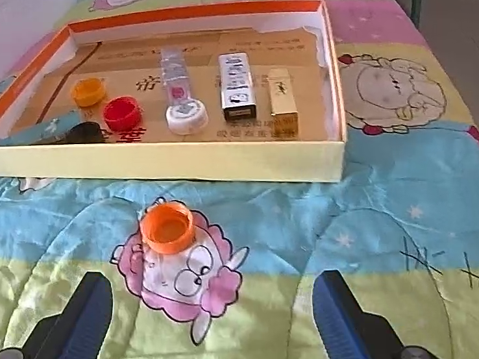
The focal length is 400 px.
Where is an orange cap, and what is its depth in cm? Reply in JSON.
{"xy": [167, 226], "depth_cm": 23.9}
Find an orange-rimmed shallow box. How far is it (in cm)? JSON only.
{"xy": [285, 36], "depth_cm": 39.2}
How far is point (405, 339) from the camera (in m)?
0.168
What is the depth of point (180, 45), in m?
0.410
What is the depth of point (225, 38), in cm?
40.5
